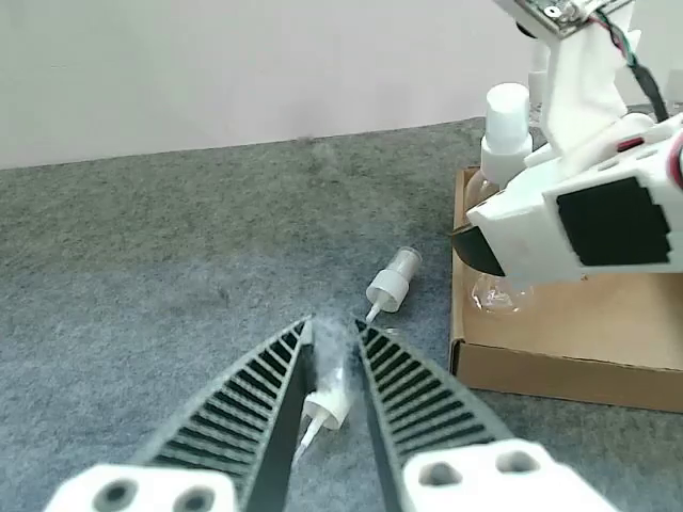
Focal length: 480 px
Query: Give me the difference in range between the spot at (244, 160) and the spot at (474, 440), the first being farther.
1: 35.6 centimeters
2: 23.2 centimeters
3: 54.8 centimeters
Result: 1: 35.6 centimeters
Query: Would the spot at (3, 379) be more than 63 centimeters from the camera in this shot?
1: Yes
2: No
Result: 2: No
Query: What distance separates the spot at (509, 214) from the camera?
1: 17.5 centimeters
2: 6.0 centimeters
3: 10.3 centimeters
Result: 1: 17.5 centimeters
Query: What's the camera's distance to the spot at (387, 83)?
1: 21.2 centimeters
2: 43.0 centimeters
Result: 2: 43.0 centimeters
